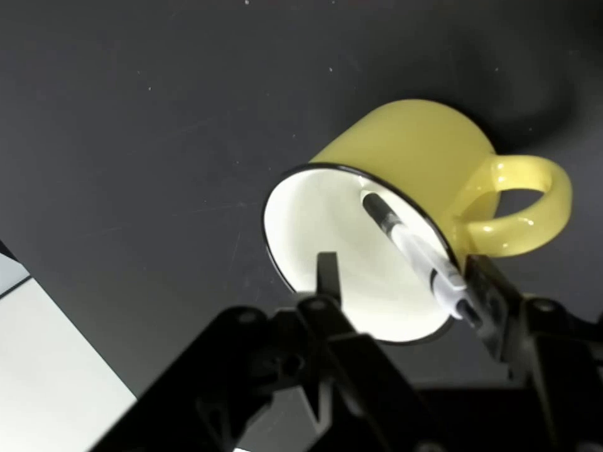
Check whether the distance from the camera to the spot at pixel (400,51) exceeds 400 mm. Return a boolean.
false
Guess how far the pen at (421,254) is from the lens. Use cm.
17 cm
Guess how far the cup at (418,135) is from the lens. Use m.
0.19 m
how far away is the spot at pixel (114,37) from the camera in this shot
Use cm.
33 cm
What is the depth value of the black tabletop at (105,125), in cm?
40 cm
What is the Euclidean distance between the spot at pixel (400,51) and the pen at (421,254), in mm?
108 mm
